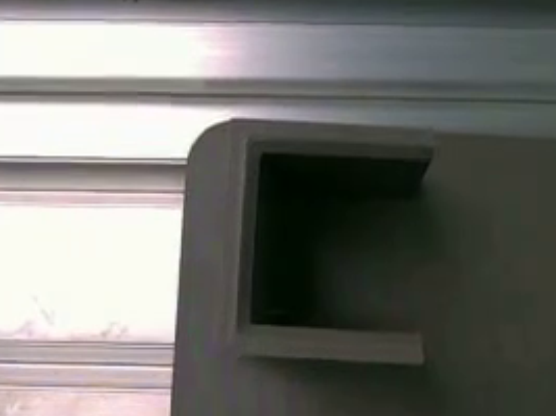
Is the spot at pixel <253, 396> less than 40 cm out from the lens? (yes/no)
Yes.
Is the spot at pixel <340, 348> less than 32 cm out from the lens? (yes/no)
Yes.
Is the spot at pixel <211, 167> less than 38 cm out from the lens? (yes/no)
Yes.
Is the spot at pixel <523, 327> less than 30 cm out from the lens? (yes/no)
Yes.
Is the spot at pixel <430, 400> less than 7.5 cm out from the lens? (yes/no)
No.
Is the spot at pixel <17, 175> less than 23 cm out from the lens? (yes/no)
Yes.
